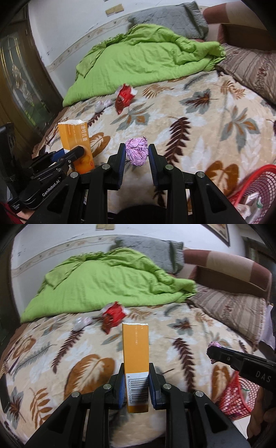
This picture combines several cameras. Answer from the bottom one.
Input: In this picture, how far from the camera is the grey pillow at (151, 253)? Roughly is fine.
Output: 690 millimetres
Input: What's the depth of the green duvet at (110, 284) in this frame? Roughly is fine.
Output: 577 millimetres
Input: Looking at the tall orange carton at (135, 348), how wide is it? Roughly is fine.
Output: 24 millimetres
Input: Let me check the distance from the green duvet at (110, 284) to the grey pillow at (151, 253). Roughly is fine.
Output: 507 millimetres
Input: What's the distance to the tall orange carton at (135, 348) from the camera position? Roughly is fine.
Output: 97 millimetres
